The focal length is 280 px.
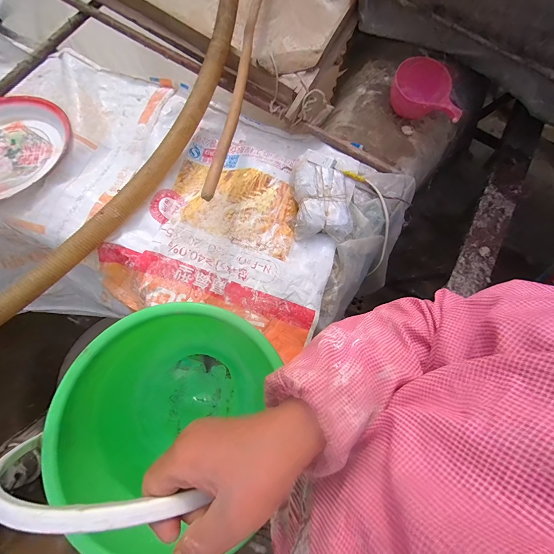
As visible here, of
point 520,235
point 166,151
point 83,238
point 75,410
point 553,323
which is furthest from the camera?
point 520,235

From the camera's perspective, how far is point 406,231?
148.4cm

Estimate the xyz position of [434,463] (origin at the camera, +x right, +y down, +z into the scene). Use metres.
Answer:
(0.092, 0.109, 0.165)

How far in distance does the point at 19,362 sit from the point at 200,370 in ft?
4.03

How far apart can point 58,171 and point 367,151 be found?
84.3cm

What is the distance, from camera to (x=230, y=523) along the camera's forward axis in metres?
0.15

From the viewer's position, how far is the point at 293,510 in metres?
0.29

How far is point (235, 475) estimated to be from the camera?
0.17m

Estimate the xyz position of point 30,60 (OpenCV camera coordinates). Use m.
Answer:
(-0.763, -0.671, 0.875)

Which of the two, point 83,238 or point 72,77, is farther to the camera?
point 72,77

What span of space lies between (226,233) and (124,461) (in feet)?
1.65

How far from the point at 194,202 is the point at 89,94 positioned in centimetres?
48.9

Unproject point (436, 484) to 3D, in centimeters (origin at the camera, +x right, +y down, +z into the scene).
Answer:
(8.8, 11.4, 15.6)

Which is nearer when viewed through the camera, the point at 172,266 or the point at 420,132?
the point at 172,266

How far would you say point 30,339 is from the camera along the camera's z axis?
4.155 feet

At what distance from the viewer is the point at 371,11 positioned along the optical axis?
3.016 ft

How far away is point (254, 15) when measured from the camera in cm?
87.8

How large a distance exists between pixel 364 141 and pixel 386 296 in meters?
0.74

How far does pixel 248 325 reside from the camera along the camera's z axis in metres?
0.40

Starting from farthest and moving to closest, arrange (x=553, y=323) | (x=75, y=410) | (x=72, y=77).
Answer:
(x=72, y=77)
(x=75, y=410)
(x=553, y=323)

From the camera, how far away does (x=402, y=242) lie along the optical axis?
1.43m

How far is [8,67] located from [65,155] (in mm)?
438

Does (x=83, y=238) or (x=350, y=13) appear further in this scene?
(x=350, y=13)
